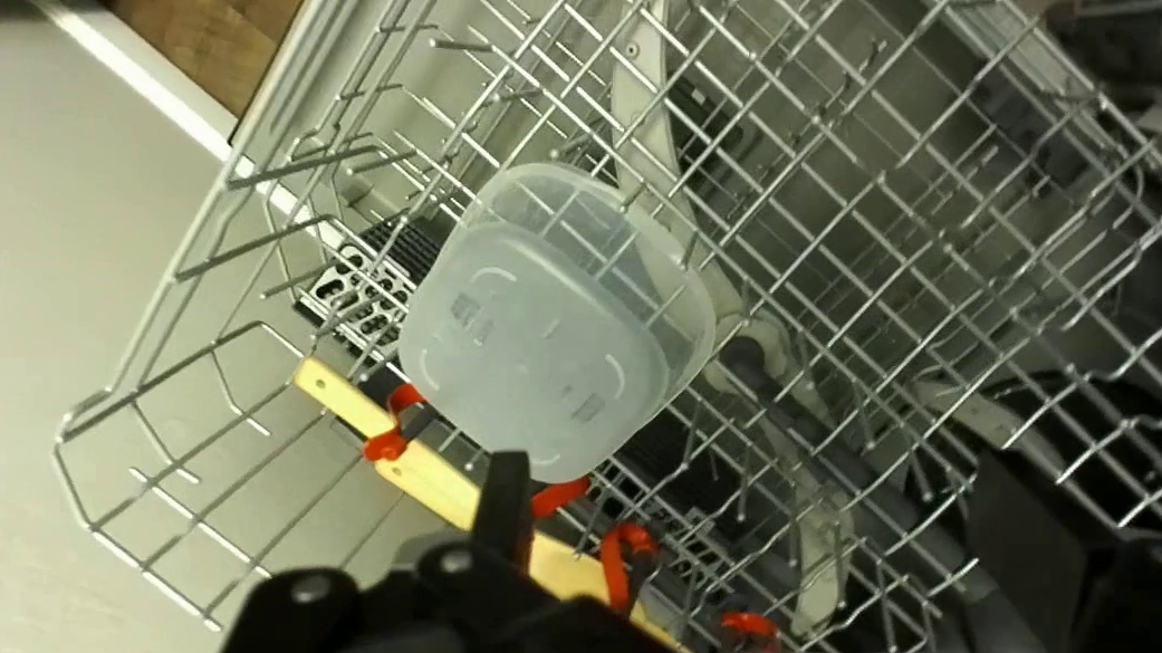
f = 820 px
Given the yellow strip and the translucent container, return the one farther from the camera.
(A) the yellow strip
(B) the translucent container

A

Teleop here, how wide is the translucent container so I can set the jaws?
(A) 0.141 meters
(B) 0.030 meters
(C) 0.084 meters
(D) 0.051 meters

A

